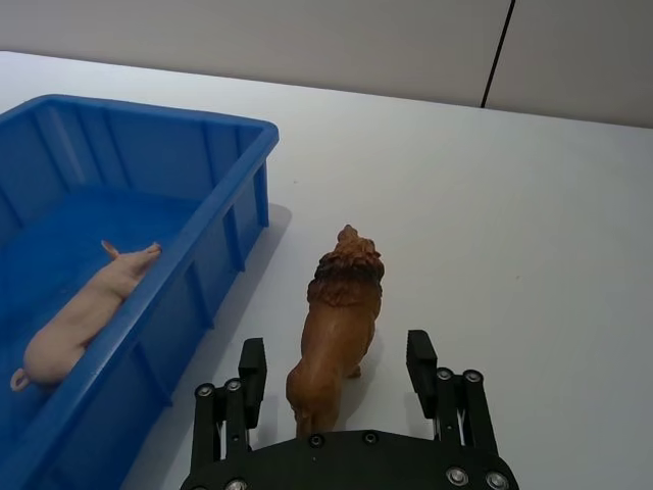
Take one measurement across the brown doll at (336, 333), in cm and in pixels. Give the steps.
Actual size ≈ 3.0 cm
Edges: (304, 326), (371, 342)
Size in pixels = √((371 - 304)² + (342 - 326)²) = 69 px
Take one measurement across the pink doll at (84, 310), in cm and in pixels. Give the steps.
Actual size ≈ 7.9 cm
Edges: (27, 386), (129, 252)
Size in pixels = √((129 - 27)² + (386 - 252)²) = 168 px
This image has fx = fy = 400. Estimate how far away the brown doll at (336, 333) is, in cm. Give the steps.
Distance = focal length × actual size / size in pixels = 400 × 3.0 / 69 = 17.4 cm
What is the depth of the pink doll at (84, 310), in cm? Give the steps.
Distance = focal length × actual size / size in pixels = 400 × 7.9 / 168 = 18.8 cm
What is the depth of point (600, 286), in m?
0.264
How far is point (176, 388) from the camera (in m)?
0.198
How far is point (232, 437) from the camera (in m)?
0.124
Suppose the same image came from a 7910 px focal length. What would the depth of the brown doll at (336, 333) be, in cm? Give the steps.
Distance = focal length × actual size / size in pixels = 7910 × 3.0 / 69 = 343.9 cm
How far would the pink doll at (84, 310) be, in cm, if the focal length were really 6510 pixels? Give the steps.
Distance = focal length × actual size / size in pixels = 6510 × 7.9 / 168 = 306.1 cm
